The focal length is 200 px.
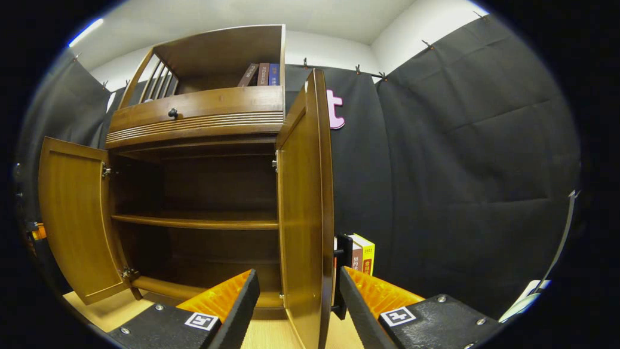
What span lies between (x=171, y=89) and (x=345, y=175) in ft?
3.511

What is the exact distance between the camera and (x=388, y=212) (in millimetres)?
1010

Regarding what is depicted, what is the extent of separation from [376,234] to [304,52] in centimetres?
216.0

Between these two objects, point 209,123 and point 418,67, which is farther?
point 418,67

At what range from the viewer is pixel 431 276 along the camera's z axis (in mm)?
683

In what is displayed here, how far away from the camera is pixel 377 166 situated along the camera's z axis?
3.434 ft

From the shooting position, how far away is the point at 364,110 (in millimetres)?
1110

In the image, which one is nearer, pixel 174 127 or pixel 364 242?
pixel 174 127

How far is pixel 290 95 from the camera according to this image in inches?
41.12

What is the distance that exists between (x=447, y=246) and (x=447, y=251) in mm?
30

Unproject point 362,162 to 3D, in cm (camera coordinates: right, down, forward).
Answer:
(29.3, -7.5, 103.9)

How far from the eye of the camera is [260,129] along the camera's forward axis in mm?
420

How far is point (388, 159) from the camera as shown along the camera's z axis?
106.3 centimetres

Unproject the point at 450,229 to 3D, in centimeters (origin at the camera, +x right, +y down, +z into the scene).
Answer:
(65.2, 27.6, 67.1)

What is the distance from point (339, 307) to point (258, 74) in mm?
846

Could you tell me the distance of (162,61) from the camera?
0.532 meters

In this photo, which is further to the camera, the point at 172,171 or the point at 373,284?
the point at 172,171
